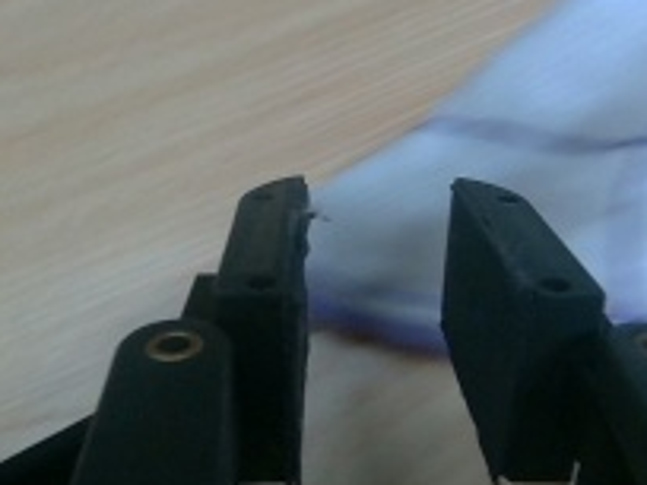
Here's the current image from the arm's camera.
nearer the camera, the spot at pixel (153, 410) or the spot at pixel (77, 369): the spot at pixel (153, 410)
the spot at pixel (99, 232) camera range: 6.3 inches
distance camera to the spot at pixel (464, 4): 6.9 inches
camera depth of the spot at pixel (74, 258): 6.2 inches
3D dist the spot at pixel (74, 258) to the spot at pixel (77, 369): 1.0 inches
